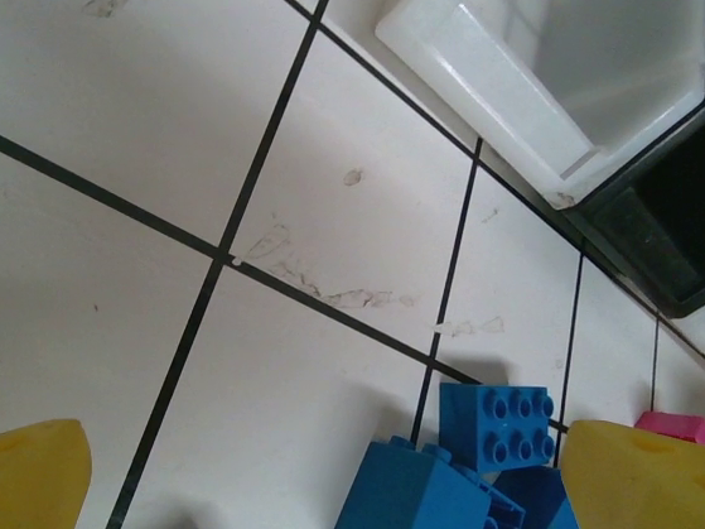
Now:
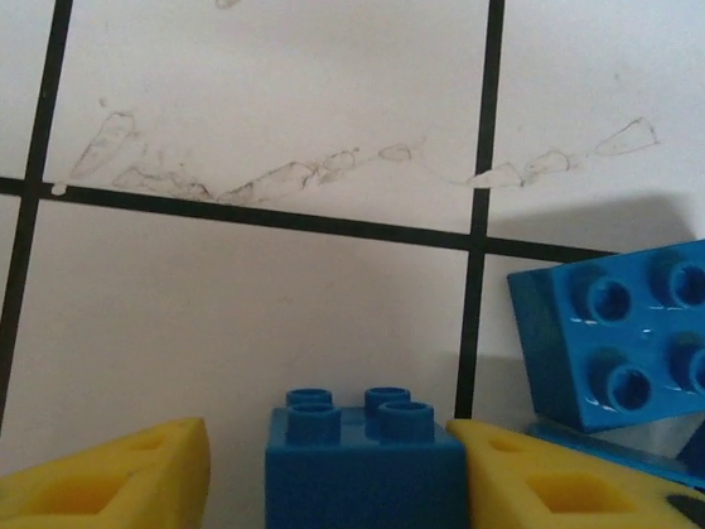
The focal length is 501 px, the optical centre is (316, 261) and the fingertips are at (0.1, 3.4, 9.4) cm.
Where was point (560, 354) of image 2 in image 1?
[472, 429]
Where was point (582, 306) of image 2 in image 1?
[487, 408]
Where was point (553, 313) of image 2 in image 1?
[473, 409]
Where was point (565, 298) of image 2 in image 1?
[481, 402]
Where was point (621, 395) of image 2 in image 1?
[497, 455]
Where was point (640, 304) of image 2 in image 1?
[507, 412]
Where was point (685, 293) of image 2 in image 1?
[522, 411]
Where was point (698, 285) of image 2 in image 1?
[525, 408]
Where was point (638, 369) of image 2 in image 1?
[504, 444]
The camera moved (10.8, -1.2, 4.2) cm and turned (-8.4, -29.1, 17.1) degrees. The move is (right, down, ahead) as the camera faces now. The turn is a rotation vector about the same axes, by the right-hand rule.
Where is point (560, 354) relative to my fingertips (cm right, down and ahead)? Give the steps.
In image 1: (472, 429)
Lens distortion: small
Corrected for the turn = (472, 429) rotated by (8.4, 29.1, -17.1) degrees = (879, 282)
Disparity in x = 879 - 560 = 319 px
Pixels from centre = 879 - 316 = 563 px
Depth = (focal length * move right - pixels from centre * move ahead) / disparity = (501 * 10.8 - 563 * 4.2) / 319 = (5410.8 - 2364.6) / 319 = 3046.2 / 319 = 9.5 cm
Right of the camera = (x - centre x) * depth / focal length = (560 - 316) * 9.5 / 501 = 4.6 cm
Down from the camera = (y - centre y) * depth / focal length = (354 - 261) * 9.5 / 501 = 1.8 cm
Offset = (right, down, depth) - fingertips = (4.6, 1.8, 9.5) - (0.1, 3.4, 9.4) = (4.5, -1.6, 0.1) cm
Between the fingers? maybe
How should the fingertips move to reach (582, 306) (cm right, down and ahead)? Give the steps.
In image 1: (487, 408)
Lens distortion: small
Corrected for the turn = (487, 408) rotated by (8.4, 29.1, -17.1) degrees = (901, 249)
Disparity in x = 901 - 582 = 319 px
Pixels from centre = 901 - 316 = 585 px
Depth = (focal length * move right - pixels from centre * move ahead) / disparity = (501 * 10.8 - 585 * 4.2) / 319 = (5410.8 - 2457) / 319 = 2953.8 / 319 = 9.3 cm
Right of the camera = (x - centre x) * depth / focal length = (582 - 316) * 9.3 / 501 = 4.9 cm
Down from the camera = (y - centre y) * depth / focal length = (306 - 261) * 9.3 / 501 = 0.8 cm
Offset = (right, down, depth) - fingertips = (4.9, 0.8, 9.3) - (0.1, 3.4, 9.4) = (4.8, -2.6, -0.1) cm
Between the fingers? no
